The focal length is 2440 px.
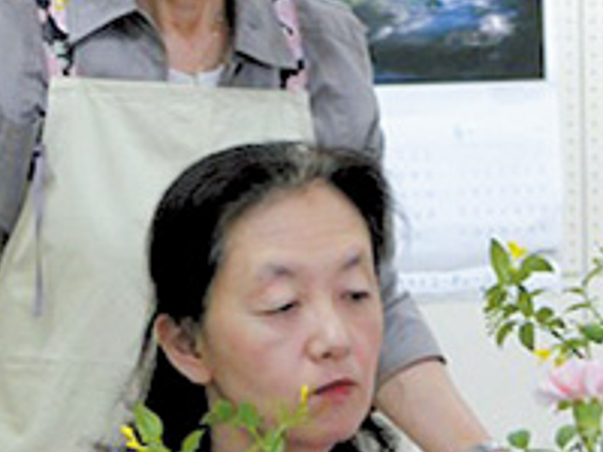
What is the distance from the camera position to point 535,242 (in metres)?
3.88

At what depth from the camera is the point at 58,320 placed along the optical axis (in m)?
2.40

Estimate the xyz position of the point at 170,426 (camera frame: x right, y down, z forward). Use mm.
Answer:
(-99, 151, 1843)

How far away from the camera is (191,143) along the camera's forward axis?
240 cm

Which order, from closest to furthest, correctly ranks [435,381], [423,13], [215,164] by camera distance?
[215,164], [435,381], [423,13]

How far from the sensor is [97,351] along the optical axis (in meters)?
2.40

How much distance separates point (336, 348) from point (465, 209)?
2.13 meters

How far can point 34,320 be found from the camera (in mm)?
2401

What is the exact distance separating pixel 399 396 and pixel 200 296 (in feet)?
1.90

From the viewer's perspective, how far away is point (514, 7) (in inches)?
152

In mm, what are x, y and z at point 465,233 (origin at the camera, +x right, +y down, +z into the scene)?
(257, 12, 3823)

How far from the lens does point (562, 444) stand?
4.28 ft

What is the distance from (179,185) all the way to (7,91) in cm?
56

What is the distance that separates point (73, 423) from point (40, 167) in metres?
0.25

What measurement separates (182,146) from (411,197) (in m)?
1.43

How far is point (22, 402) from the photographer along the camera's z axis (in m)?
2.42

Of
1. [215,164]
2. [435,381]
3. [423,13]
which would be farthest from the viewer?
[423,13]

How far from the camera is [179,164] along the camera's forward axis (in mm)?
2383

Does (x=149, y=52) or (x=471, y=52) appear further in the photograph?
(x=471, y=52)

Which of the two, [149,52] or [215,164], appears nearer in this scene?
[215,164]

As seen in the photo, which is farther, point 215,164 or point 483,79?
point 483,79

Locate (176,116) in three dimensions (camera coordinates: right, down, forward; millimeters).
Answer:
(-123, -108, 2406)

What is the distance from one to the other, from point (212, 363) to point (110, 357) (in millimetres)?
646
